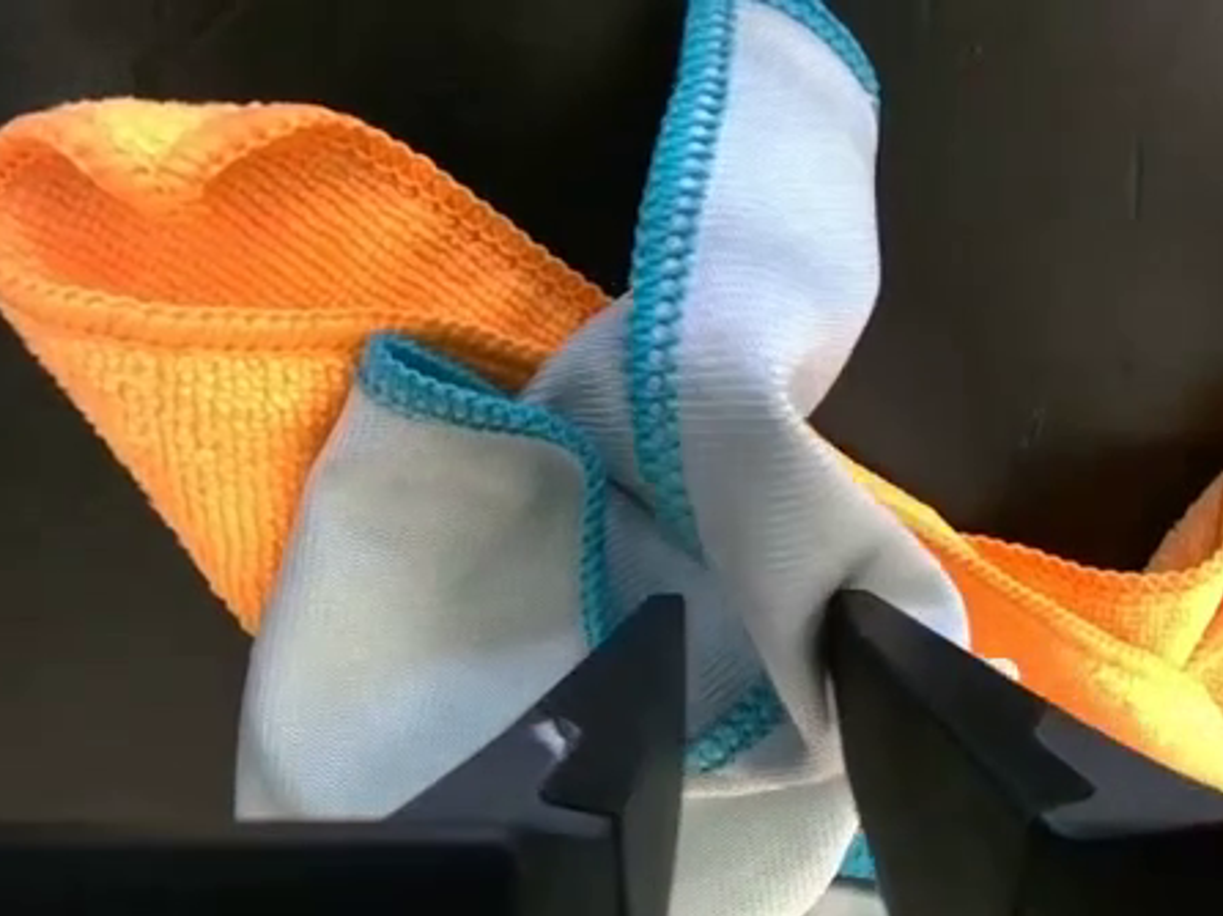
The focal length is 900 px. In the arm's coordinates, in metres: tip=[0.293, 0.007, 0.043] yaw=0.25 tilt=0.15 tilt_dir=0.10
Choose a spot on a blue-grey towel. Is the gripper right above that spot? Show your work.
Blue-grey towel: pixel (648, 522)
Spot straight below the gripper: (781, 639)
Offset right in the image ≈ -0.015 m
Offset up in the image ≈ 0.012 m
Image right, in the arm's axes = (cos(yaw), sin(yaw)) = (cos(0.25), sin(0.25)) = (0.969, 0.247)
Image up, in the arm's axes = (-sin(yaw), cos(yaw)) = (-0.247, 0.969)
Move = offset right × image right + offset up × image up = -0.015 × (0.969, 0.247) + 0.012 × (-0.247, 0.969) = (-0.017, 0.008) m
Goal = tip + move = (0.293, 0.007) + (-0.017, 0.008) = (0.276, 0.015) m
Length of the move = √((-0.017)² + 0.008²) = 0.019 m
Lined up (within 0.02 m)? 0.019 < 0.02, so yes
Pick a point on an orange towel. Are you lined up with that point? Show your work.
Orange towel: pixel (209, 305)
Spot straight below the gripper: (781, 639)
Offset right in the image ≈ -0.068 m
Offset up in the image ≈ 0.038 m
Image right, in the arm's axes = (cos(yaw), sin(yaw)) = (cos(0.25), sin(0.25)) = (0.969, 0.247)
Image up, in the arm's axes = (-sin(yaw), cos(yaw)) = (-0.247, 0.969)
Move = offset right × image right + offset up × image up = -0.068 × (0.969, 0.247) + 0.038 × (-0.247, 0.969) = (-0.075, 0.020) m
Goal = tip + move = (0.293, 0.007) + (-0.075, 0.020) = (0.218, 0.027) m
Length of the move = √((-0.075)² + 0.020²) = 0.078 m
Lined up (within 0.02 m)? 0.078 ≥ 0.02, so no
